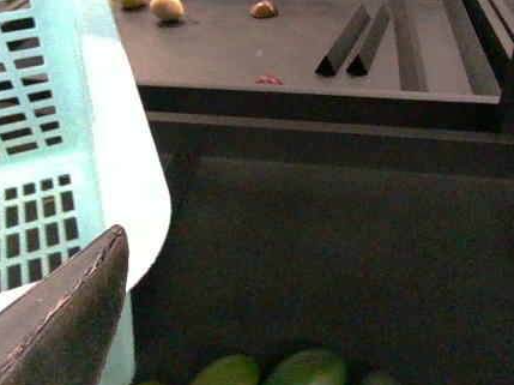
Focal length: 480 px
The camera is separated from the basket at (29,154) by 387 mm.
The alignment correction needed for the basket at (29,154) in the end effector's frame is 217 mm to the left and 135 mm down.
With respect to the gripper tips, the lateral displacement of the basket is 217 mm to the left.
